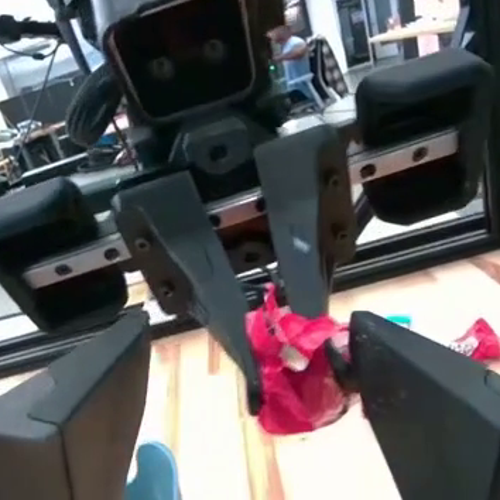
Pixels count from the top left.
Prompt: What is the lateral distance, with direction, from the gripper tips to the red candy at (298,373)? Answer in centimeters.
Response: right by 1.1

